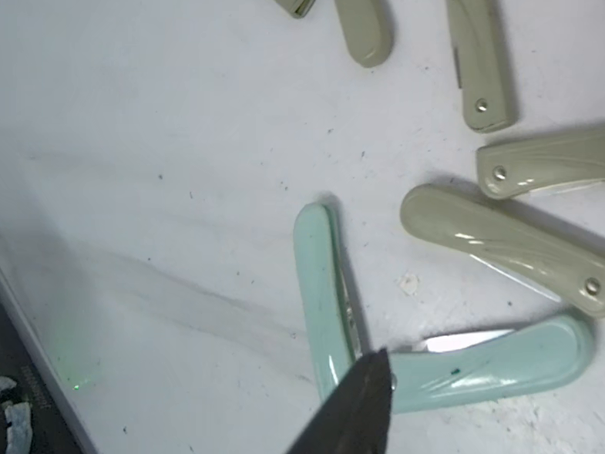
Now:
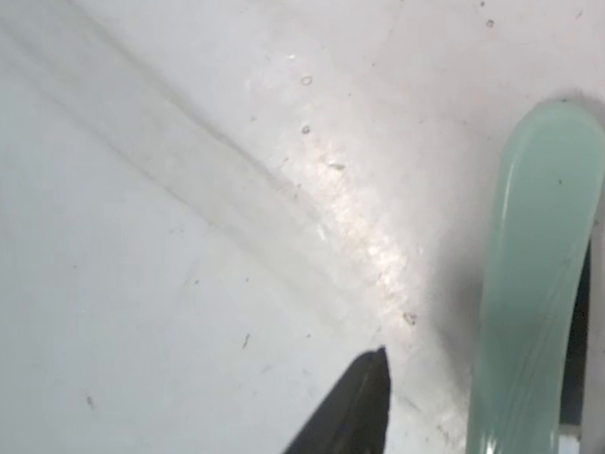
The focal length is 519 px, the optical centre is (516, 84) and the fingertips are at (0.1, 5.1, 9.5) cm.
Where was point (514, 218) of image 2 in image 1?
[302, 262]
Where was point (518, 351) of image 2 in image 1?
[318, 319]
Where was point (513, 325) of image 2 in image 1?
[314, 308]
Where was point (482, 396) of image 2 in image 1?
[314, 348]
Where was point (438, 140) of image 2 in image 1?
[283, 248]
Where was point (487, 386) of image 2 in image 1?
[313, 342]
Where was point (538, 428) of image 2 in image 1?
[338, 351]
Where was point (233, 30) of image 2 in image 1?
[207, 247]
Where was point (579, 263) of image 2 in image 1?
[330, 267]
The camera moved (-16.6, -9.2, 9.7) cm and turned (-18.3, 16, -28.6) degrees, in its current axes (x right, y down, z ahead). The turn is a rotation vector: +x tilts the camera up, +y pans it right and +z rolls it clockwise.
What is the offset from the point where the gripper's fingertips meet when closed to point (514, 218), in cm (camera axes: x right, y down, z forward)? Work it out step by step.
In image 1: (302, 262)
Lens distortion: small
Corrected for the turn = (302, 262) rotated by (18.3, -16, 28.6) degrees = (88, -70)
Disparity in x = 88 - 514 = -426 px
Pixels from centre = 88 - 516 = -428 px
Depth = (focal length * move right - pixels from centre * move ahead) / disparity = (519 * (-16.6) - (-428) * 9.7) / (-426) = (-8615.4 - (-4151.6)) / (-426) = -4463.8 / (-426) = 10.5 cm
Right of the camera: about 0.0 cm
Down from the camera: about 2.5 cm
From the fingertips = (right, down, depth) - fingertips = (0.0, 2.5, 10.5) - (0.1, 5.1, 9.5) = (-0.1, -2.6, 1.0) cm
If I closed now, would that point be between the fingertips? no
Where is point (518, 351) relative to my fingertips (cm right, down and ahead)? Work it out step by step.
In image 1: (318, 319)
Lens distortion: small
Corrected for the turn = (318, 319) rotated by (18.3, -16, 28.6) degrees = (88, -3)
Disparity in x = 88 - 518 = -430 px
Pixels from centre = 88 - 516 = -428 px
Depth = (focal length * move right - pixels from centre * move ahead) / disparity = (519 * (-16.6) - (-428) * 9.7) / (-430) = (-8615.4 - (-4151.6)) / (-430) = -4463.8 / (-430) = 10.4 cm
Right of the camera: about 0.0 cm
Down from the camera: about 5.0 cm
From the fingertips = (right, down, depth) - fingertips = (0.0, 5.0, 10.4) - (0.1, 5.1, 9.5) = (-0.1, -0.1, 0.9) cm
If I closed now, would that point be between the fingertips? maybe
